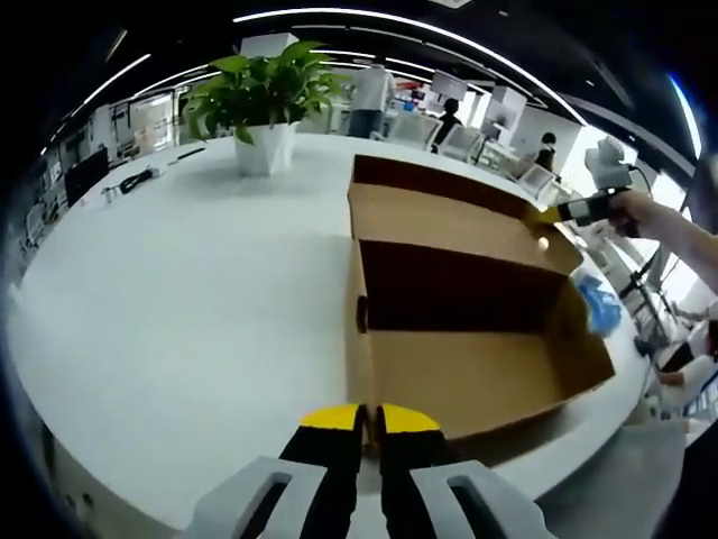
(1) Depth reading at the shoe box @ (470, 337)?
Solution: 24.3 cm.
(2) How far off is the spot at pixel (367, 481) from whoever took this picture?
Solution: Approximately 14.6 cm.
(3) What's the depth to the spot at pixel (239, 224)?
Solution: Roughly 32.7 cm.
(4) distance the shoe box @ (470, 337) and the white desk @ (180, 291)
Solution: approx 35.0 cm
